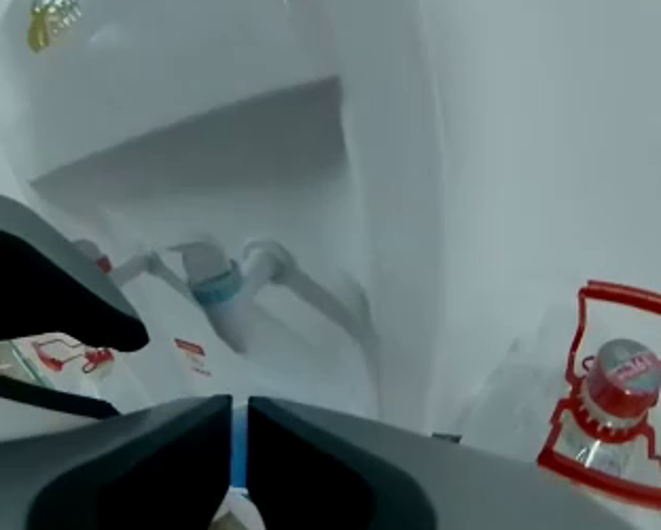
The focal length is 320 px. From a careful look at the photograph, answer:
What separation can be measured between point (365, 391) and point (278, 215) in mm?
126

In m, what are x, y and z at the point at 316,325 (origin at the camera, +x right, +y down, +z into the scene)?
(-0.008, 0.036, 0.192)

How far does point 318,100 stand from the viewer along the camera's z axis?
0.318 feet

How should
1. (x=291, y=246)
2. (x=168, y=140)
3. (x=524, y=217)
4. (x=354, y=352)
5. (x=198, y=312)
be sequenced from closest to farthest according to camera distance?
(x=168, y=140) < (x=291, y=246) < (x=354, y=352) < (x=198, y=312) < (x=524, y=217)

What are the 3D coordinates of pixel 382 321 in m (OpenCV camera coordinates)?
(0.024, 0.026, 0.152)

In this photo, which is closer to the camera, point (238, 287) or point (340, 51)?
point (340, 51)

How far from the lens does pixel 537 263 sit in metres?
0.37

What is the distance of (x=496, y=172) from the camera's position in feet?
1.11

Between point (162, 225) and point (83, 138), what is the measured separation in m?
0.08

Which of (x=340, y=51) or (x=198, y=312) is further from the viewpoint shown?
(x=198, y=312)

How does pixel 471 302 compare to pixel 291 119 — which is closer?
pixel 291 119

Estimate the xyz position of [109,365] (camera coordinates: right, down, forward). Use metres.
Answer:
(-0.335, 0.167, 0.409)

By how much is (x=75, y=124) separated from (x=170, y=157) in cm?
5.7

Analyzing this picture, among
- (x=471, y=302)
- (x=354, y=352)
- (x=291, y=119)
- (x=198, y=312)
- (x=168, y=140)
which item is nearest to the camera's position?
(x=291, y=119)

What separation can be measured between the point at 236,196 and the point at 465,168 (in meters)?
0.28

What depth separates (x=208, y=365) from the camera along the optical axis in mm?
265

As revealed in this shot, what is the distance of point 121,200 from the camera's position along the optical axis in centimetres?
17.9

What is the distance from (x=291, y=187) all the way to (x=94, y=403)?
0.12 metres

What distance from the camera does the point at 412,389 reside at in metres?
0.17

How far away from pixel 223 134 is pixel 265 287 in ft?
0.32

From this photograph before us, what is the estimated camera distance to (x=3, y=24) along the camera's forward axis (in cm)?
9.3

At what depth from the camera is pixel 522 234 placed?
14.31 inches

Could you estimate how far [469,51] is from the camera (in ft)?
0.93
